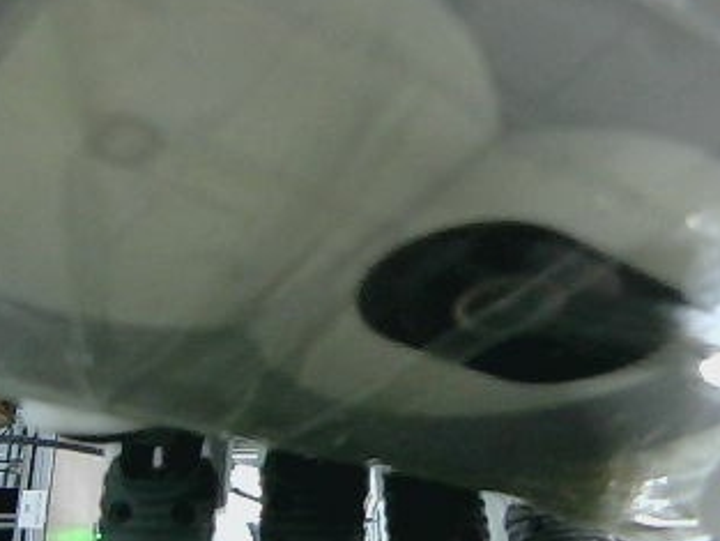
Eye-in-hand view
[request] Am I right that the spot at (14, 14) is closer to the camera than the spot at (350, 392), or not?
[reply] Yes
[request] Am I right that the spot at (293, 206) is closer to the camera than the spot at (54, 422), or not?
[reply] Yes
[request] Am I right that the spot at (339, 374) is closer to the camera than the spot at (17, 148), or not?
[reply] No
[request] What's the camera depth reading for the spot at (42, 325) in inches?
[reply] 4.1
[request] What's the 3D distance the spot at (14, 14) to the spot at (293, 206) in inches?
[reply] 1.1
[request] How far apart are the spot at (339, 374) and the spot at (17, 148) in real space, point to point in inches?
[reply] 1.7
